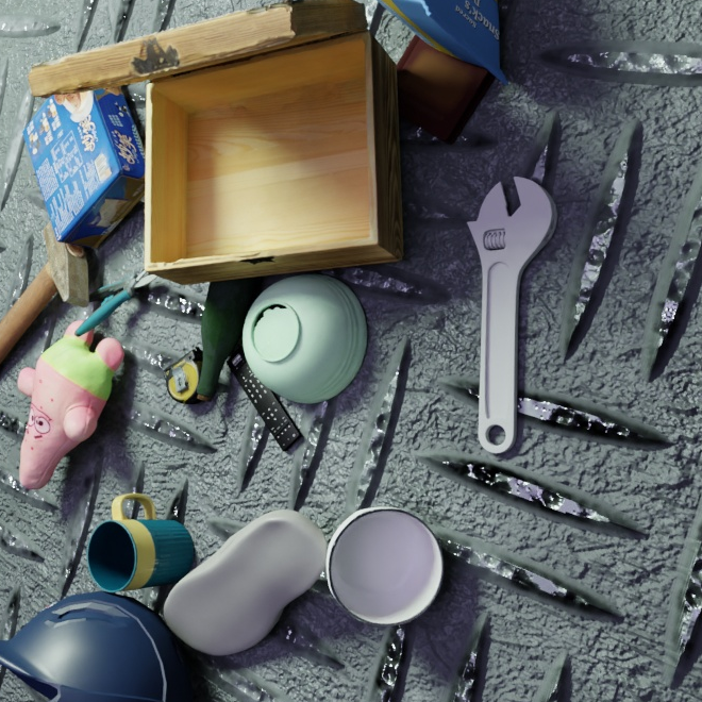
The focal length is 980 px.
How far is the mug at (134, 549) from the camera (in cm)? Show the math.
Opposite edges: (87, 547), (194, 547)
True size: about 13.0 cm
Size in the image = 194 - 87 = 107 px
Depth = focal length * true size / size in the image = 980 * 13.0 / 107 = 119.1 cm
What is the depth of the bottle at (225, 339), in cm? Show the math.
Opposite edges: (242, 279), (201, 400)
True size: about 15.3 cm
Size in the image = sqrt((242 - 201)^2 + (400 - 279)^2) = 128 px
Depth = focal length * true size / size in the image = 980 * 15.3 / 128 = 117.1 cm
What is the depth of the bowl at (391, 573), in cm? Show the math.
Opposite edges: (325, 566), (443, 566)
True size: about 11.8 cm
Size in the image = 443 - 325 = 118 px
Depth = focal length * true size / size in the image = 980 * 11.8 / 118 = 98.0 cm
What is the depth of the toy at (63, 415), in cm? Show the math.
Opposite edges: (91, 331), (25, 489)
True size: about 22.9 cm
Size in the image = sqrt((91 - 25)^2 + (489 - 331)^2) = 171 px
Depth = focal length * true size / size in the image = 980 * 22.9 / 171 = 131.2 cm
